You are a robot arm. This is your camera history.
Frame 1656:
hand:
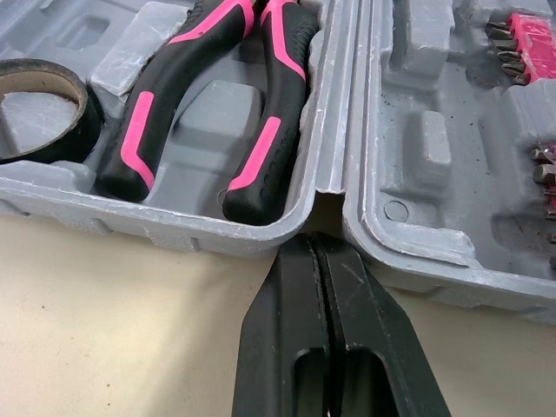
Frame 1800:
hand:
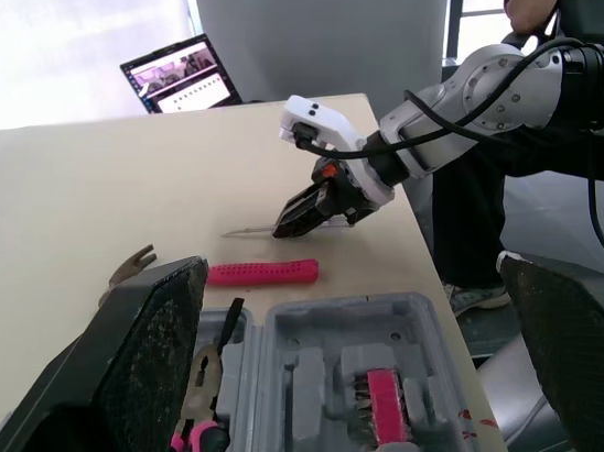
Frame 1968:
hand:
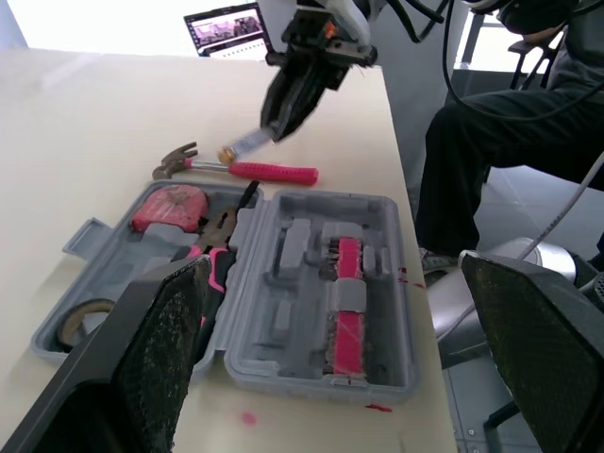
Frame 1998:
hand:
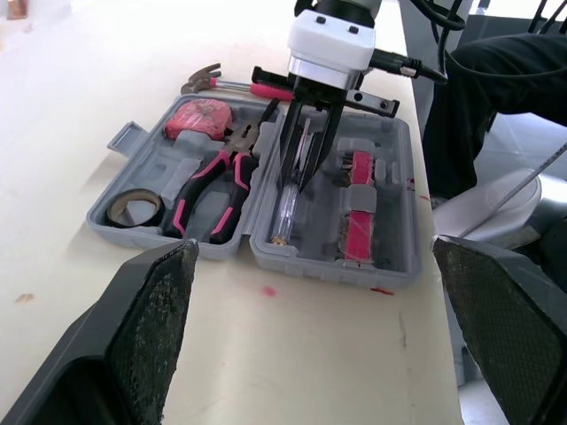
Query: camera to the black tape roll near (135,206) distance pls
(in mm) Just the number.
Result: 267
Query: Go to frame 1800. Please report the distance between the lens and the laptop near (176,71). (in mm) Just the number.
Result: 989
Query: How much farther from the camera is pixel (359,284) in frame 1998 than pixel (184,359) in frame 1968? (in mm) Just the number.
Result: 151
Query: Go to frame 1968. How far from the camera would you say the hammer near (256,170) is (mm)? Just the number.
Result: 403
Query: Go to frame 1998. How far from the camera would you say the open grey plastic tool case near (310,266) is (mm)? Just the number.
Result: 231
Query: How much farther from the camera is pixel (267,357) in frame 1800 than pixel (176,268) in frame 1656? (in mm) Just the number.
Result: 182
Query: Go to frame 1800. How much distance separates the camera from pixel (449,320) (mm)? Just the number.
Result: 304
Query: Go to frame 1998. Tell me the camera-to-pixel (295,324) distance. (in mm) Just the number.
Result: 218
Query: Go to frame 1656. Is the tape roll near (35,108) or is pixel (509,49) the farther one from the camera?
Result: pixel (509,49)
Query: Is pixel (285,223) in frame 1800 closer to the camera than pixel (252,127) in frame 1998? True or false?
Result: false
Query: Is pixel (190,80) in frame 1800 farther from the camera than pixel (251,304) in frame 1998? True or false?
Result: true
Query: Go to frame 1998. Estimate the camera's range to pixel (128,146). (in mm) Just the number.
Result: 317
